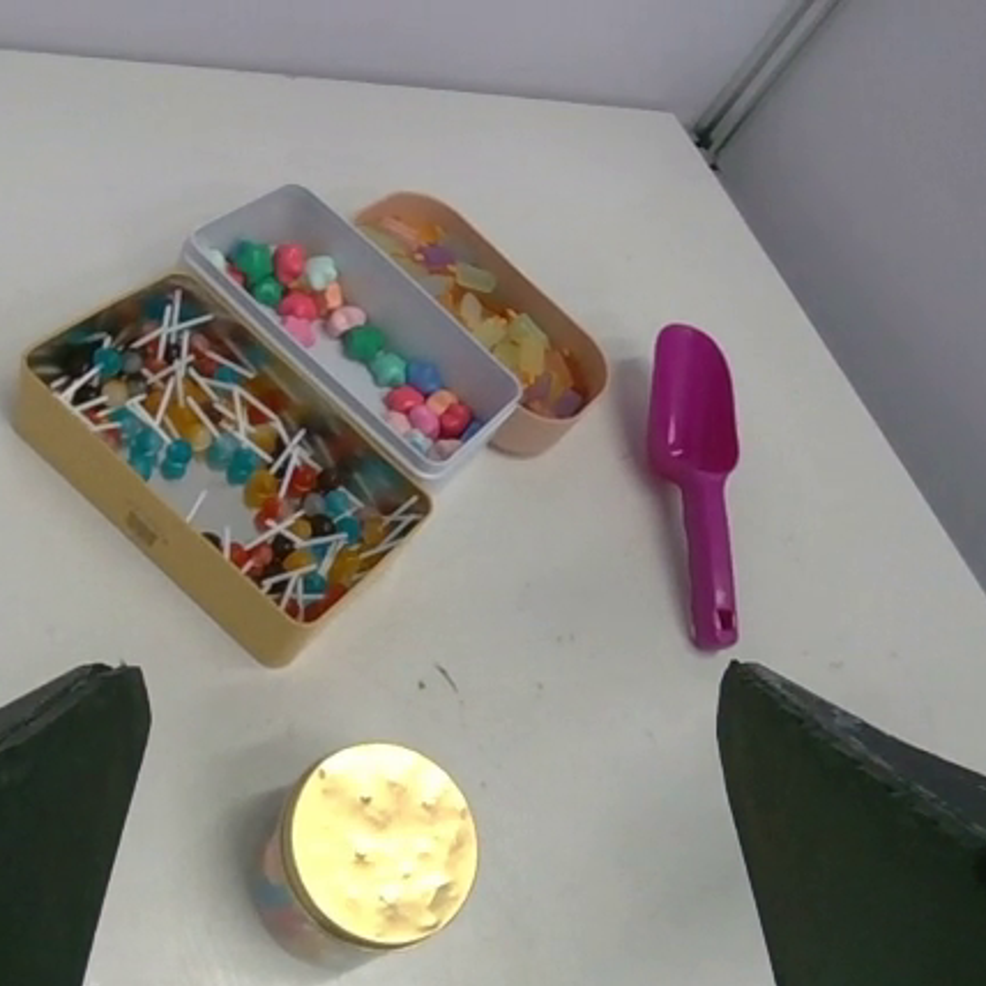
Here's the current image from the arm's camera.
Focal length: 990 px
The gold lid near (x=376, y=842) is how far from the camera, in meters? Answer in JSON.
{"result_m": 0.399}
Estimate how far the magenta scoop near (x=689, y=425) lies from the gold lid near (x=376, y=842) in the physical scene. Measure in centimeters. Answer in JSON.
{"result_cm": 38.0}
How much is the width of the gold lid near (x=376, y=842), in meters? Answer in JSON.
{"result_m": 0.081}
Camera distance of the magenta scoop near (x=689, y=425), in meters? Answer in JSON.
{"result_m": 0.656}
